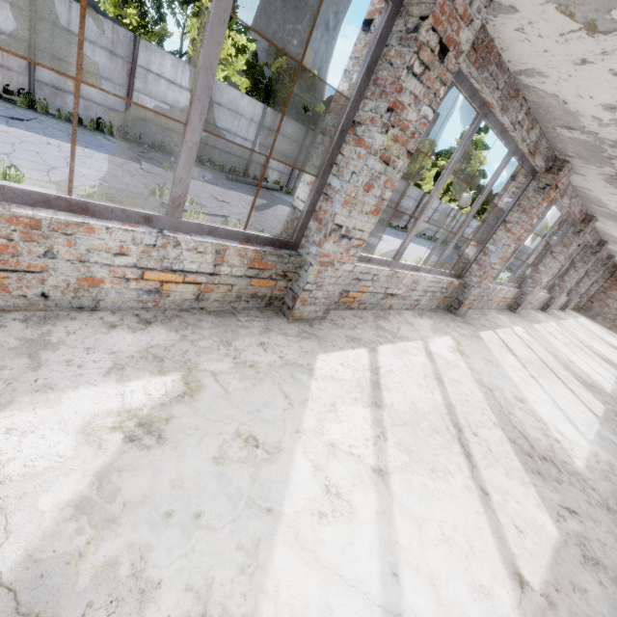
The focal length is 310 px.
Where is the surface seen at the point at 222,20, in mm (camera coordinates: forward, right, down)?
(1857, -519, -1733)

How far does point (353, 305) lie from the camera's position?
4379 millimetres

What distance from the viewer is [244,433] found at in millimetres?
1983

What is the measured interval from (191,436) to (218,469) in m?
0.26

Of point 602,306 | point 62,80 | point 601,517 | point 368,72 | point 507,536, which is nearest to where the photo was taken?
point 507,536

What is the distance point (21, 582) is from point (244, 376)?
1.49 metres

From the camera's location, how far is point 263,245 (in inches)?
119

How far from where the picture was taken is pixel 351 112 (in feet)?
8.86

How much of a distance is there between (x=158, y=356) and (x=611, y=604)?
11.4 feet

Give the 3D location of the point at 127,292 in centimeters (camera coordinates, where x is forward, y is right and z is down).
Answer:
(241, -141, -12)

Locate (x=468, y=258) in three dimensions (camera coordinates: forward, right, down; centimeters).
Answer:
(630, 326, -101)

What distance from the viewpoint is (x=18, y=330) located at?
76.4 inches

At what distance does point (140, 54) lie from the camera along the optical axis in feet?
40.5

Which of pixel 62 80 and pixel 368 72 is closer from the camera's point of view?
pixel 368 72

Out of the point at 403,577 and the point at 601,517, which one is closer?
the point at 403,577

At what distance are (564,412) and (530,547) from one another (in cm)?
320

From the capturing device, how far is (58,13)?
10.6m

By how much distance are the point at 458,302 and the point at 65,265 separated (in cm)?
646

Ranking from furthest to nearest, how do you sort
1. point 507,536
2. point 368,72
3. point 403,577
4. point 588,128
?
point 588,128
point 368,72
point 507,536
point 403,577

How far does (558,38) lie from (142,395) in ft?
13.7

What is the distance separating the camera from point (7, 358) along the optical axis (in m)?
1.76

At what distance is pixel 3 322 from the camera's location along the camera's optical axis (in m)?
1.94

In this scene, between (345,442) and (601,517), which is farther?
(601,517)
